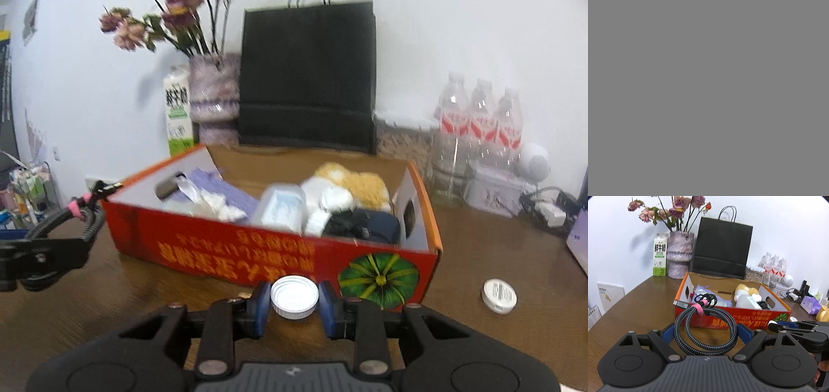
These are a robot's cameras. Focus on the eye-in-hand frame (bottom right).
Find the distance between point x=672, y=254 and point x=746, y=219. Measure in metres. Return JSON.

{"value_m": 0.457}

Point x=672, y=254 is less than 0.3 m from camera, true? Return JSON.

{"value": false}

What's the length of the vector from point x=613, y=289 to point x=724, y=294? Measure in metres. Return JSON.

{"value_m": 0.920}

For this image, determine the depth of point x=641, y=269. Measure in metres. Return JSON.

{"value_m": 0.658}

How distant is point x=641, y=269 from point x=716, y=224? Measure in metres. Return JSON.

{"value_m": 0.557}

